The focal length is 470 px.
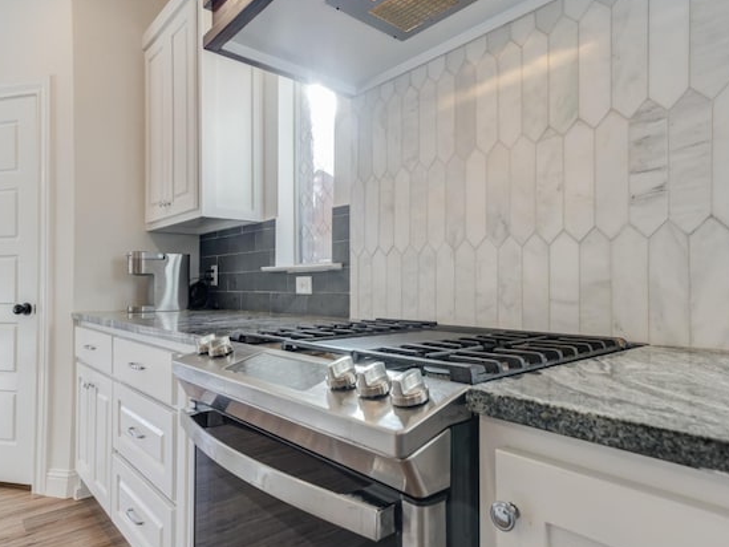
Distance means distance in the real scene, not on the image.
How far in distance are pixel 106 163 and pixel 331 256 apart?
1.53 meters

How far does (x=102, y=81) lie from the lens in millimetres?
2689

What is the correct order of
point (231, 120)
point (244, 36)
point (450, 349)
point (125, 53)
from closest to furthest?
point (450, 349) → point (244, 36) → point (231, 120) → point (125, 53)

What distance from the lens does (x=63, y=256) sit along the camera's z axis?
261cm

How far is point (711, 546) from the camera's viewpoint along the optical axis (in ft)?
1.36

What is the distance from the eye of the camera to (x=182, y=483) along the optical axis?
1.37 meters

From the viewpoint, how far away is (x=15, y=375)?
2.69m

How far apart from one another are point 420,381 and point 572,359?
1.13 feet

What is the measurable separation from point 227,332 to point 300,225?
1.03 meters

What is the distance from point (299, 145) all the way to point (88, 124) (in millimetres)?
1227

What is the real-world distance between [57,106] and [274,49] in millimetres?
1789

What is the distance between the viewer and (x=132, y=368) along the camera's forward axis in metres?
1.74

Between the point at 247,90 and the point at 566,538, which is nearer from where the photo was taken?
the point at 566,538

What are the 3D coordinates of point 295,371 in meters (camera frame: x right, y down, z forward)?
(-0.12, 0.18, 0.87)

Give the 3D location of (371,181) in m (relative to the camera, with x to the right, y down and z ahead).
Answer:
(0.03, -0.34, 1.74)

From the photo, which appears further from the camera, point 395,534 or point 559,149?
point 559,149

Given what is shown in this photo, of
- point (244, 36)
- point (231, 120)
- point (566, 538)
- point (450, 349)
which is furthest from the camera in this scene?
point (231, 120)

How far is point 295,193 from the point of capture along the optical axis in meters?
2.35

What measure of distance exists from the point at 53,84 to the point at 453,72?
233 centimetres

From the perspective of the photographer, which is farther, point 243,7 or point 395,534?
point 243,7

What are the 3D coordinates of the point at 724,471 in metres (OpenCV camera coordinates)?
(0.31, 0.17, 0.40)

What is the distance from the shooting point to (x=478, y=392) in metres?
0.60

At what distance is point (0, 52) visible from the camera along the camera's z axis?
273cm
